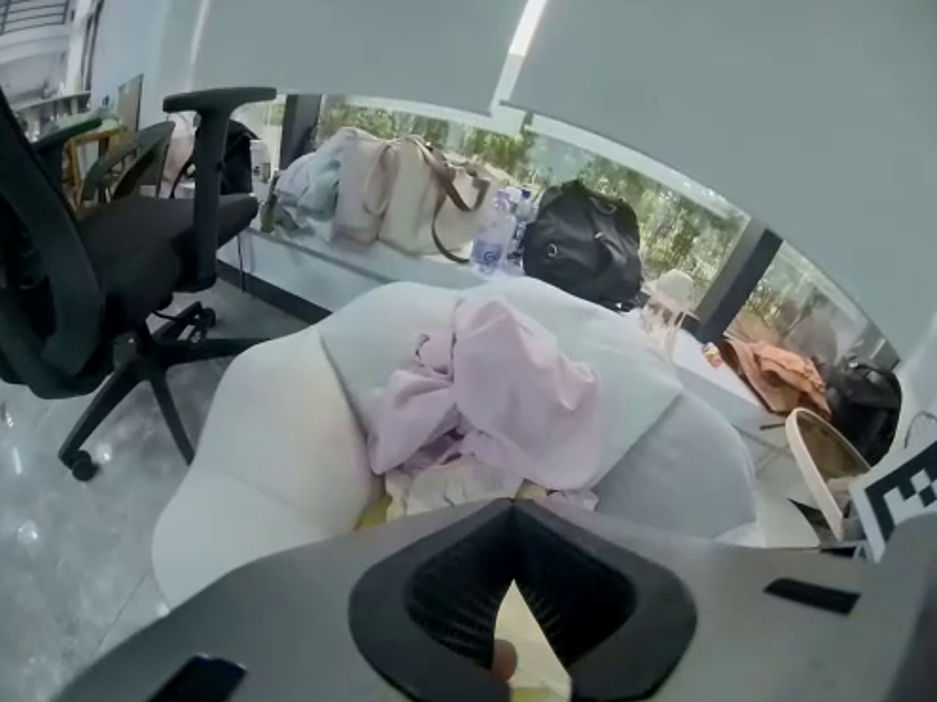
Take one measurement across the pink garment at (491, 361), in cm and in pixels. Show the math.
True size ≈ 22.9 cm
Edges: (483, 462), (497, 298)
Size in pixels = √((497 - 483)² + (462 - 298)²) = 165 px
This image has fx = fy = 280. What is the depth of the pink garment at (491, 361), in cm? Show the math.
Distance = focal length · true size / size in pixels = 280 · 22.9 / 165 = 38.9 cm
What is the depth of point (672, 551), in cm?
6.6
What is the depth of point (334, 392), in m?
0.367
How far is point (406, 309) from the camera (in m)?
0.456
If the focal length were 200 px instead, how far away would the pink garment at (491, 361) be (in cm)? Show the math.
Distance = focal length · true size / size in pixels = 200 · 22.9 / 165 = 27.8 cm
